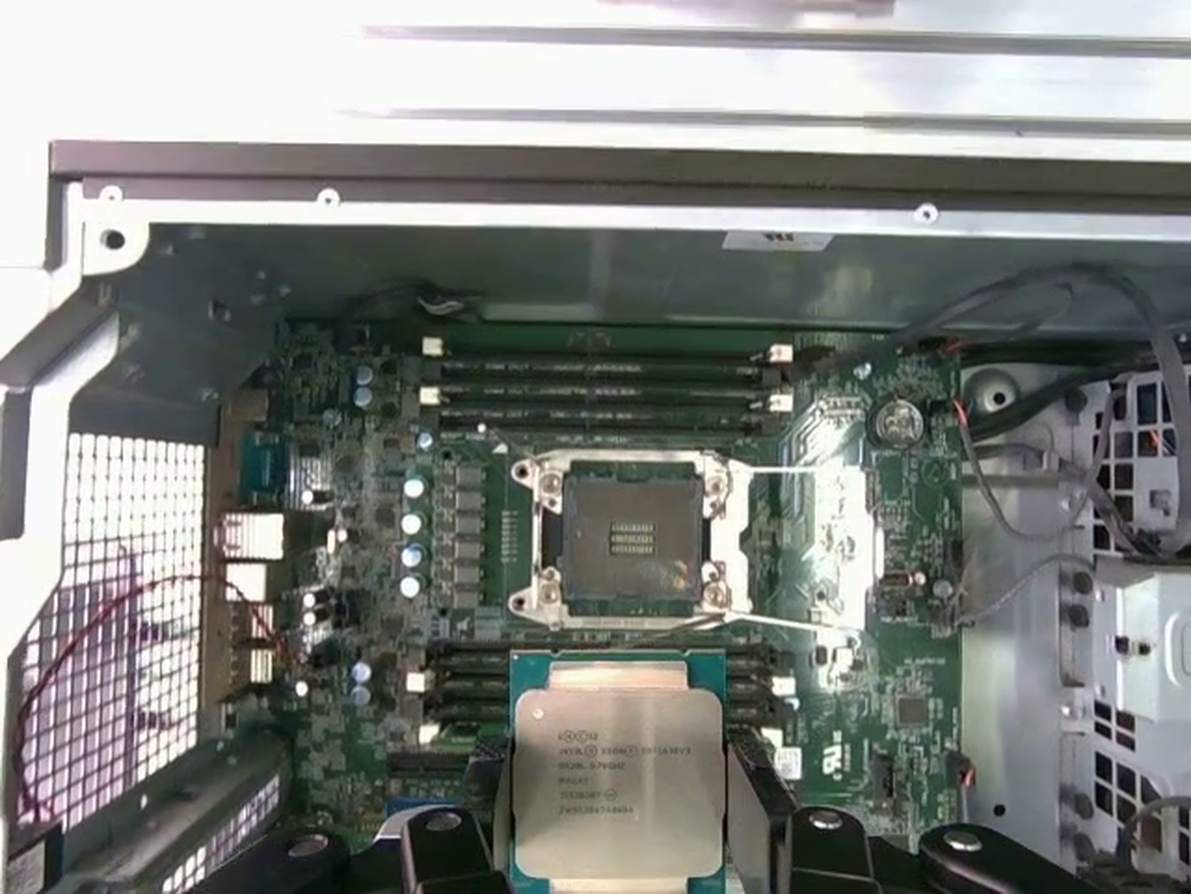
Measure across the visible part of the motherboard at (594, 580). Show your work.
Physical size: about 28.4 cm
Edges: (292, 579), (956, 583)
Size in pixels = sqrt((956 - 292)^2 + (583 - 579)^2) = 664 px
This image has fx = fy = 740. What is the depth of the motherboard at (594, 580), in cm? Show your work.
Depth = focal length * physical size / size in pixels = 740 * 28.4 / 664 = 31.7 cm
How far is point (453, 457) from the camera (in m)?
0.313
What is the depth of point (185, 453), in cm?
26.4
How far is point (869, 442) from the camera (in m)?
0.317
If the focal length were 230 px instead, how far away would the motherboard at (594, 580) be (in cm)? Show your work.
Depth = focal length * physical size / size in pixels = 230 * 28.4 / 664 = 9.8 cm
